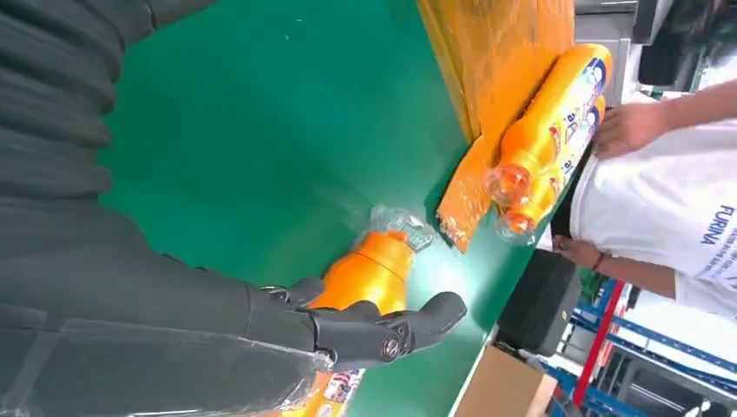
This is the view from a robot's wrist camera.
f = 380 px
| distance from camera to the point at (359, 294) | 32.5 centimeters |
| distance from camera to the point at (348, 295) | 32.5 centimeters |
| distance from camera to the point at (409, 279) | 46.3 centimeters |
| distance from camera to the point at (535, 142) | 48.6 centimeters |
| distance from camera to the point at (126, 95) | 20.3 centimeters |
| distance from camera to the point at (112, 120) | 20.2 centimeters |
